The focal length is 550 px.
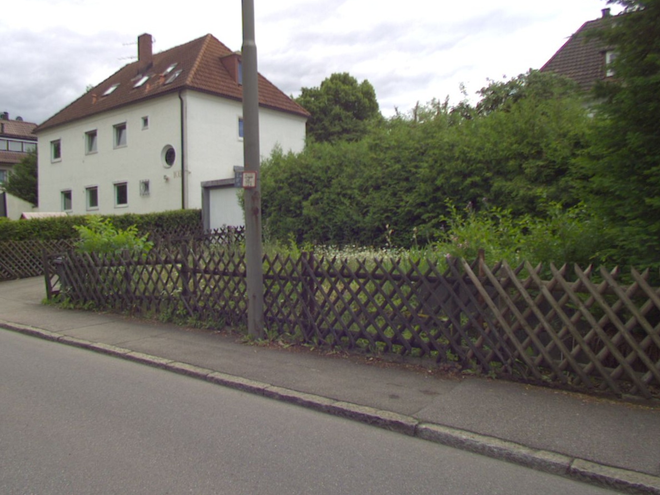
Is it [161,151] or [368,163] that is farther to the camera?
[161,151]

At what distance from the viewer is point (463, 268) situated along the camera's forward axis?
5.69 metres

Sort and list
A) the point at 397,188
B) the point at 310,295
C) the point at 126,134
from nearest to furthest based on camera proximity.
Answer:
the point at 310,295, the point at 397,188, the point at 126,134

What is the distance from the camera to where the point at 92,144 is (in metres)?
27.5

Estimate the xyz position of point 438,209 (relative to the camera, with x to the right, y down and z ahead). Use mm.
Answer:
(1891, -658, 10049)

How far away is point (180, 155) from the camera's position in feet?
75.8

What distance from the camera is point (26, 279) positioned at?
1469 cm

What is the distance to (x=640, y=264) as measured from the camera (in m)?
5.01

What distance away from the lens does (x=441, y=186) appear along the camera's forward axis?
32.9 ft

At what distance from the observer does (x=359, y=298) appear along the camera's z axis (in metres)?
7.14

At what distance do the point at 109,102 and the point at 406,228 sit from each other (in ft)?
72.0

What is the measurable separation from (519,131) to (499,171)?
0.73 m

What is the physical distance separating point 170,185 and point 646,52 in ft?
68.3

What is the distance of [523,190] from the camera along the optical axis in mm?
8813

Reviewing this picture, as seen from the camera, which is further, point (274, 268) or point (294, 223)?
point (294, 223)

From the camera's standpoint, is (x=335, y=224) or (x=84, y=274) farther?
(x=335, y=224)

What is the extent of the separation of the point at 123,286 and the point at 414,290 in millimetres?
5319

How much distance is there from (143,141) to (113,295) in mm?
17342

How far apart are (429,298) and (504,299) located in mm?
695

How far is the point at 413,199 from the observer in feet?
33.8

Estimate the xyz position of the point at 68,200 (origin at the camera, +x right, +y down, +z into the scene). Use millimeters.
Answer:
(-15725, -2697, 31676)

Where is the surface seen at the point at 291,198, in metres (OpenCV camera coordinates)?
(-0.83, -1.01, 11.73)

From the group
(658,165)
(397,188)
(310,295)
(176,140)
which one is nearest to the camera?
(658,165)
